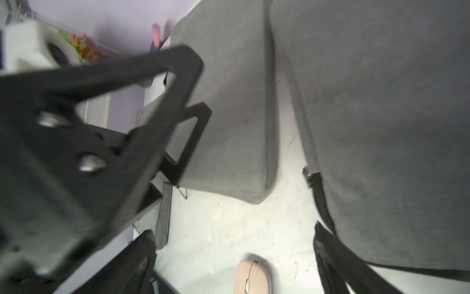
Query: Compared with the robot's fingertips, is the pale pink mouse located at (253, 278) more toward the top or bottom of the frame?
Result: Bottom.
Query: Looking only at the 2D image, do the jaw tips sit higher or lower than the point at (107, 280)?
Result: Higher.
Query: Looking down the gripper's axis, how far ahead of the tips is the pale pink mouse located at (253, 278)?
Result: 6.1 cm.
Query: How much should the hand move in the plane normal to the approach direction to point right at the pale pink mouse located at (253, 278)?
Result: Right: 2.7 cm; down: 16.1 cm.
